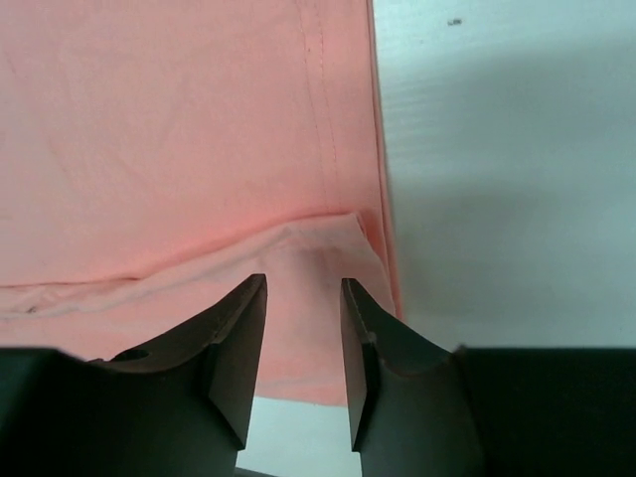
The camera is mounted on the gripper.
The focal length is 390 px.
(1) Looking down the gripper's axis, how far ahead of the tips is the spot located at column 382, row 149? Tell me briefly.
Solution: Looks like 0.044 meters.
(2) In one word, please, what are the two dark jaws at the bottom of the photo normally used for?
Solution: Gripping
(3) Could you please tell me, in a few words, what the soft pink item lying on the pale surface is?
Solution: A piece of pink fabric
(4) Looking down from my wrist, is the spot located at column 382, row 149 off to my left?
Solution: No
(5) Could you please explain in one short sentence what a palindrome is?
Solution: A palindrome is a word or phrase that reads the same forwards and backwards.
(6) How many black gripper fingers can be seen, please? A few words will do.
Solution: Two gripper fingers
